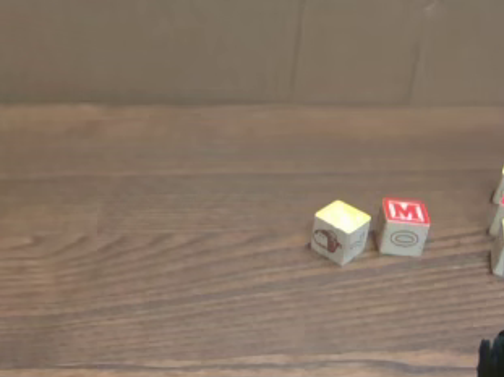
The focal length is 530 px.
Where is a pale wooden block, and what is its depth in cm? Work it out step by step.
Position in the image: (342, 220)
Opposite edges: (314, 220), (365, 245)
Span in pixels = √((365 − 314)² + (245 − 220)²) = 57 px
Real span ≈ 4.2 cm
Distance = focal length × real span / span in pixels = 530 × 4.2 / 57 = 39.1 cm
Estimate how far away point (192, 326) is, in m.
0.33
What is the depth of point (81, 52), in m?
0.60
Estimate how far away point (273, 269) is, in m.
0.37
